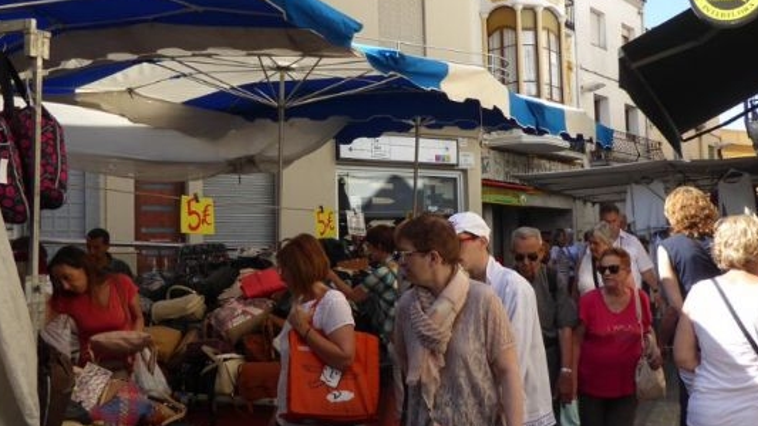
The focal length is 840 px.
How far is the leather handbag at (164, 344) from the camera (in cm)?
579.3
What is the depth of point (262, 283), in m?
6.422
